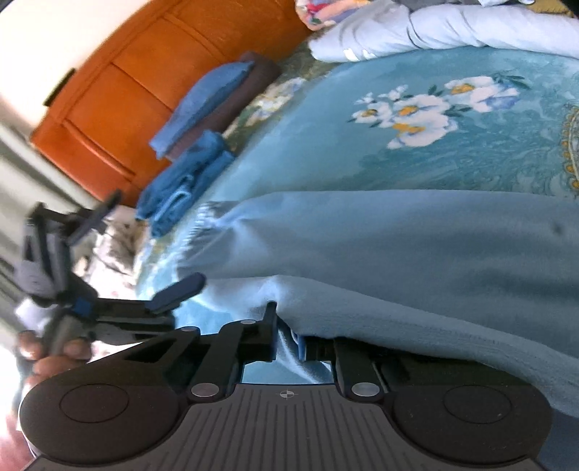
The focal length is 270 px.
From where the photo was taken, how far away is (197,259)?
302 mm

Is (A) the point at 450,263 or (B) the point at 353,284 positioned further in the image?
(B) the point at 353,284

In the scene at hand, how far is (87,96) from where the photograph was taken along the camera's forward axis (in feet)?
2.171

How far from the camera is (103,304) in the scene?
0.188 m

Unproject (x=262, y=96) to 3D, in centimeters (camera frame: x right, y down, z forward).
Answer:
(-6.9, -44.9, 71.3)

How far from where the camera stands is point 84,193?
0.887 meters

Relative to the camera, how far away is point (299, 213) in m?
0.241

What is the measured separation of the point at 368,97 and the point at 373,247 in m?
0.282

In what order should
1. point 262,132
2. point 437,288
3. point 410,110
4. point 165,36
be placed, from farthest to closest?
point 165,36 > point 262,132 > point 410,110 > point 437,288

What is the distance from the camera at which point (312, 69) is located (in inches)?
23.59

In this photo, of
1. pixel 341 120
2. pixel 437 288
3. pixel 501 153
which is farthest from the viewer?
pixel 341 120

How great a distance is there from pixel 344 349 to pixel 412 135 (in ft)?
0.792

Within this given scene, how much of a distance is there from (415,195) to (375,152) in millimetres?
105

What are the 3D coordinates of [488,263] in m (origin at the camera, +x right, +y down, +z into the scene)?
(0.105, 0.008, 0.113)

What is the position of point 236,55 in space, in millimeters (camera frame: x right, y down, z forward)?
(-191, -732, 831)

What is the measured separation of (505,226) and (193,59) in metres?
1.049

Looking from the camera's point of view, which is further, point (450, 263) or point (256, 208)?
point (256, 208)

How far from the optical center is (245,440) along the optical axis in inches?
1.64

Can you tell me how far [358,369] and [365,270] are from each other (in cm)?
10.5

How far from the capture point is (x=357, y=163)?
0.271 m

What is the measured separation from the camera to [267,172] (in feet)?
1.306

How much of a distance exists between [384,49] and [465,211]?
0.387 meters

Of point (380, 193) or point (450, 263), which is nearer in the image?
point (450, 263)
